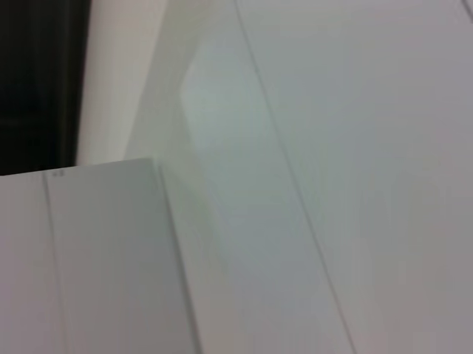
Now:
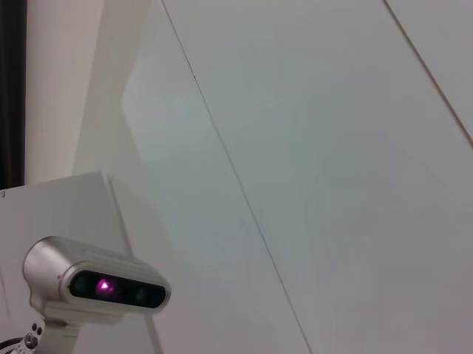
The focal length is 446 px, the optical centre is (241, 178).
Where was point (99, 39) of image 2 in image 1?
[161, 30]
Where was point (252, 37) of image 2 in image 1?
[317, 33]
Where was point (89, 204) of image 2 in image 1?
[139, 188]
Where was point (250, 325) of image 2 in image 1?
[291, 315]
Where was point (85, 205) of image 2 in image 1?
[135, 189]
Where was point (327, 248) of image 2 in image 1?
[378, 244]
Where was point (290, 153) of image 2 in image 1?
[346, 149]
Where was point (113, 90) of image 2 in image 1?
[171, 80]
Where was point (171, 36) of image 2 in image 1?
[234, 29]
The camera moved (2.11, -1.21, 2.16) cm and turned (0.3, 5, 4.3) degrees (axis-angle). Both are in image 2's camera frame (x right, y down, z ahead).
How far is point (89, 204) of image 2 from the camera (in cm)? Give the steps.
In image 1: (139, 188)
Lens distortion: small
With the camera's turn undone = (139, 188) rotated by (-0.3, -5, -4.3) degrees = (98, 200)
Parallax in x = 98 − 89 = 9 px, too small to triangulate
Depth by eye ≈ 147.3 cm
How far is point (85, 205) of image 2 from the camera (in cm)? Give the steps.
In image 1: (135, 189)
Lens distortion: small
With the camera's turn undone = (135, 189) rotated by (-0.3, -5, -4.3) degrees = (94, 201)
Parallax in x = 94 − 85 = 9 px, too small to triangulate
Depth by eye ≈ 146.9 cm
